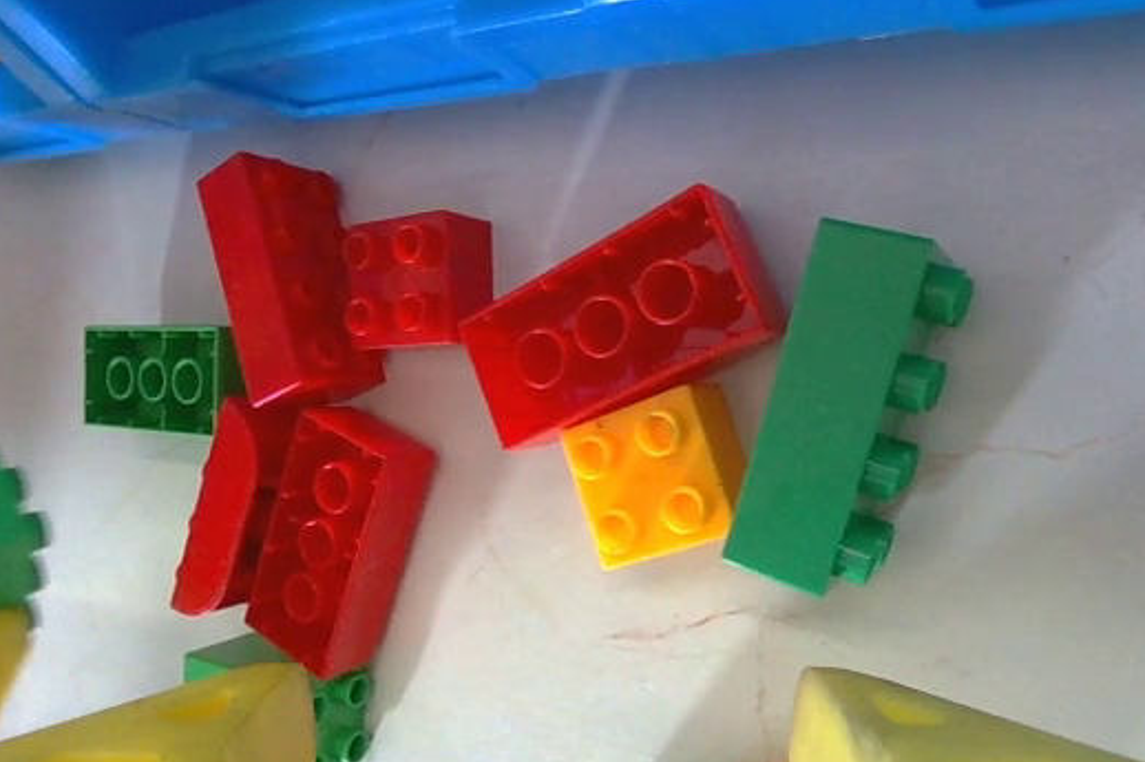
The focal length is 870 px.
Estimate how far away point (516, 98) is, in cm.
21.5
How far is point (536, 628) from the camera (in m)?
0.21
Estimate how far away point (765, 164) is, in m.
0.18
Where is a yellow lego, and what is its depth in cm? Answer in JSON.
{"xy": [657, 464], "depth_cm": 17.7}
